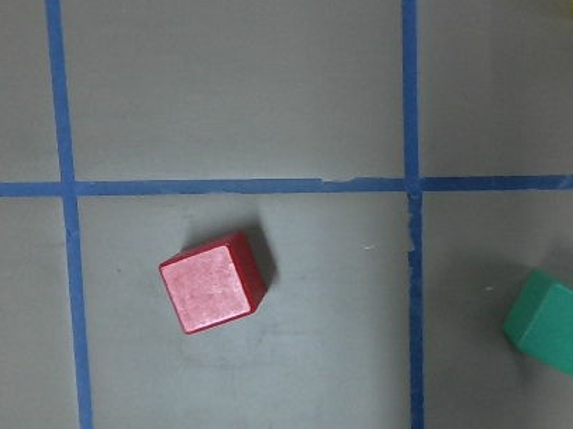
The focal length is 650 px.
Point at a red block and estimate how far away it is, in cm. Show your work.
Location: (213, 280)
Opposite edges: (172, 300), (257, 266)
Span in the image = √((257 − 172)² + (300 − 266)²) = 92 px
Real span ≈ 6.1 cm
Depth = focal length × real span / span in the image = 650 × 6.1 / 92 = 43.1 cm
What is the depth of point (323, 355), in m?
0.469
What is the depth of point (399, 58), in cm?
43.9
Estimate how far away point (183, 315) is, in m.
0.415
